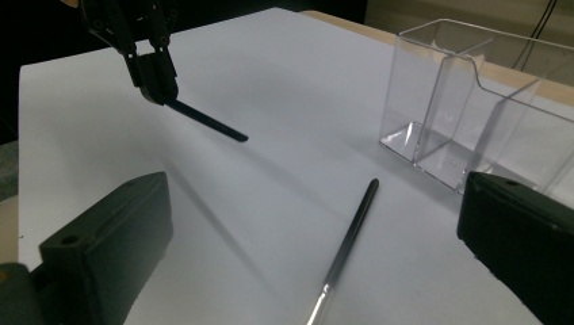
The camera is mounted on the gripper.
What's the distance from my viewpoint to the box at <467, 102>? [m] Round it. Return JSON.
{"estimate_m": 0.19}
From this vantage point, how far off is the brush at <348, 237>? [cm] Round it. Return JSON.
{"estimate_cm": 20}
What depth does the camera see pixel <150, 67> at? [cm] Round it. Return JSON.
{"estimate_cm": 22}
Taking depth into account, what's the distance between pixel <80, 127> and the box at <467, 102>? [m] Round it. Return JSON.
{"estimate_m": 0.38}
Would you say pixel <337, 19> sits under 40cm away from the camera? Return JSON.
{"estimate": false}
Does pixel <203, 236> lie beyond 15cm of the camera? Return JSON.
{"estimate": true}
